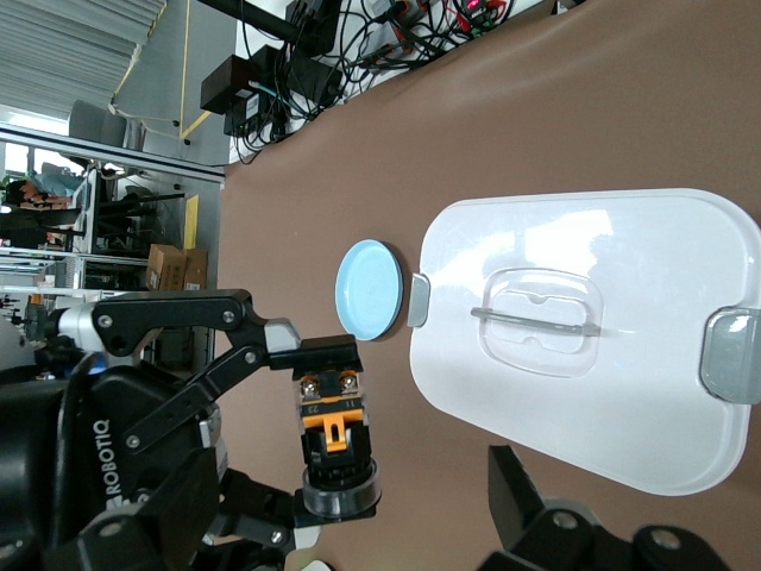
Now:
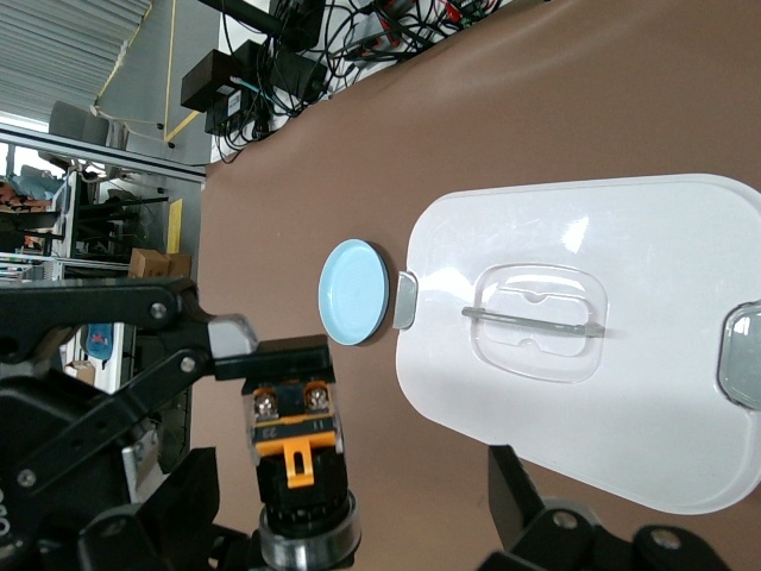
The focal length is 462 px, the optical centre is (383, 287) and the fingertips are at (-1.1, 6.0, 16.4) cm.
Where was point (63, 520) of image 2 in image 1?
[156, 474]
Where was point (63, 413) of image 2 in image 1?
[156, 394]
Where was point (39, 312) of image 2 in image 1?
[141, 318]
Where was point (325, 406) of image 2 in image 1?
[354, 389]
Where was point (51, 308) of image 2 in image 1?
[150, 315]
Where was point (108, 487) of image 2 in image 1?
[188, 450]
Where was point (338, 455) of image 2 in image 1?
[364, 427]
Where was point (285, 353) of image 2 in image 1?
[324, 349]
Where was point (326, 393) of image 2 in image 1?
[355, 379]
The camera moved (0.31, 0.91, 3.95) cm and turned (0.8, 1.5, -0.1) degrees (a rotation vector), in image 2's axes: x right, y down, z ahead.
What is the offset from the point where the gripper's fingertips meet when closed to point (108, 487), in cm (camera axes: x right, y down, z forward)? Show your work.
In image 1: (188, 450)
Lens distortion: small
Without the rotation = (188, 450) rotated by (-0.8, -1.5, 0.1) degrees = (172, 459)
Parallax in x = 172 - 108 = 64 px
Pixels from centre = 172 - 383 = -211 px
Depth = (focal length · move right - pixels from centre · move ahead) / parallax = (462 · 0.31 - (-211) · 3.95) / 64 = (143.22 - (-833.45)) / 64 = 976.67 / 64 = 15.3 cm
Right of the camera ≈ -9.3 cm
Down from the camera ≈ 6.7 cm
From the fingertips = (right, down, depth) - fingertips = (-9.3, 6.7, 15.3) - (-1.1, 6.0, 16.4) = (-8.2, 0.7, -1.1) cm
Would the fingertips close on that exact spot? no
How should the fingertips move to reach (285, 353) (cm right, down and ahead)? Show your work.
In image 1: (324, 349)
Lens distortion: small
Without the rotation = (324, 349) rotated by (-0.8, -1.5, 0.1) degrees = (311, 356)
Parallax in x = 311 - 285 = 26 px
Pixels from centre = 311 - 383 = -72 px
Depth = (focal length · move right - pixels from centre · move ahead) / parallax = (462 · 0.31 - (-72) · 3.95) / 26 = (143.22 - (-284.4)) / 26 = 427.62 / 26 = 16.4 cm
Right of the camera = (x - centre x) · depth / focal length = (285 - 383) · 16.4 / 462 = -3.5 cm
Down from the camera = (y - centre y) · depth / focal length = (353 - 287) · 16.4 / 462 = 2.3 cm
From the fingertips = (right, down, depth) - fingertips = (-3.5, 2.3, 16.4) - (-1.1, 6.0, 16.4) = (-2.4, -3.7, 0.0) cm
Would the fingertips close on that exact spot? no
